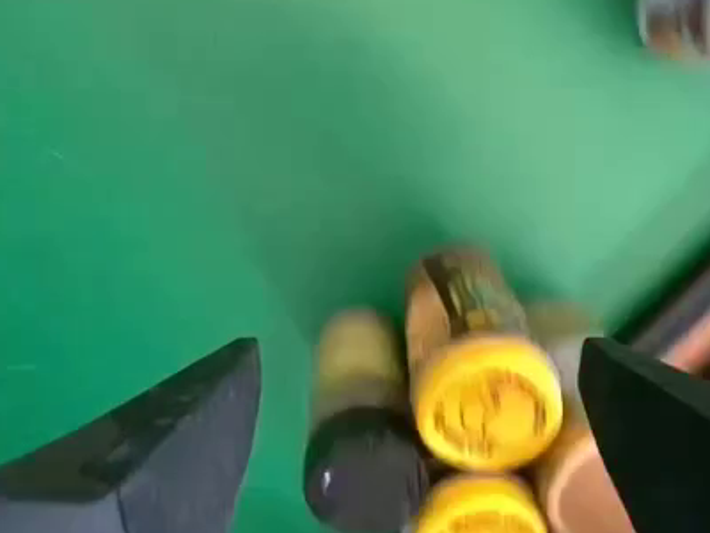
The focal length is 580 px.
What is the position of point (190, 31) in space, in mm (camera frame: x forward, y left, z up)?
(244, 69, 99)

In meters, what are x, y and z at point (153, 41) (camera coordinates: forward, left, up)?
(0.245, 0.085, 0.095)

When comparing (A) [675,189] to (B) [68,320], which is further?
(B) [68,320]

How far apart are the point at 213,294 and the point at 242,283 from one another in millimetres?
15

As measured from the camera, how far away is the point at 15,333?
29.4cm

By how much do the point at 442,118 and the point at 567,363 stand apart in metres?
0.117

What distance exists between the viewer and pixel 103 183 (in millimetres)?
267

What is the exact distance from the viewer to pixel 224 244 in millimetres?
277

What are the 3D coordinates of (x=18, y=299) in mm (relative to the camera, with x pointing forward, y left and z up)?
(287, 165, -16)

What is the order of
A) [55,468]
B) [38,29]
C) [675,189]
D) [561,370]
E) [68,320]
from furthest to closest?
[68,320]
[675,189]
[38,29]
[561,370]
[55,468]

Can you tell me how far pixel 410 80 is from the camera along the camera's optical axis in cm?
25.0

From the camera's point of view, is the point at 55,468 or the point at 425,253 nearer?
the point at 55,468

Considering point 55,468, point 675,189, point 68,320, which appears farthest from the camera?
point 68,320

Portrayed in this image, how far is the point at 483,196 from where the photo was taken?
26.8 centimetres

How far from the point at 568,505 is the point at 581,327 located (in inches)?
2.85

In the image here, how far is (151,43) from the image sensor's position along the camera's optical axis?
0.806ft

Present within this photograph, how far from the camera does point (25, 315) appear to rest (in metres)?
0.290

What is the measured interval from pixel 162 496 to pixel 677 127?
0.883ft

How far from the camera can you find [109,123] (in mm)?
257

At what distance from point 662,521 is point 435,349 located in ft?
0.374

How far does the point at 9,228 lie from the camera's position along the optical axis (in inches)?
10.81

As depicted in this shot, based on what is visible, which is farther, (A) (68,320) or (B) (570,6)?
(A) (68,320)
